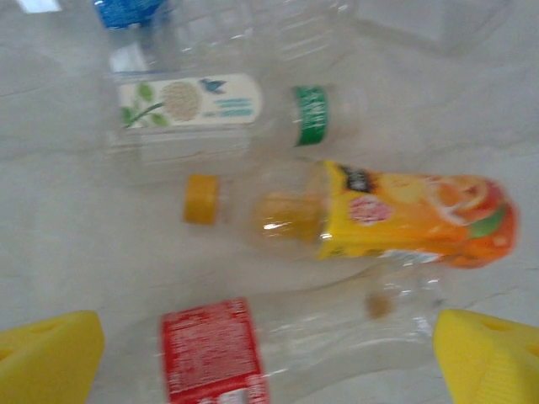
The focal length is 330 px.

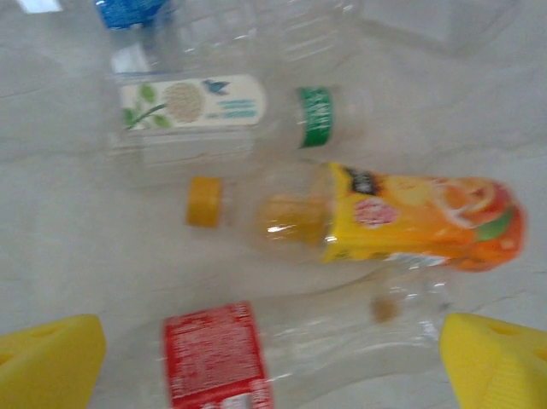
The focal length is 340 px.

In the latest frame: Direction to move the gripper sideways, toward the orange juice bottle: right.
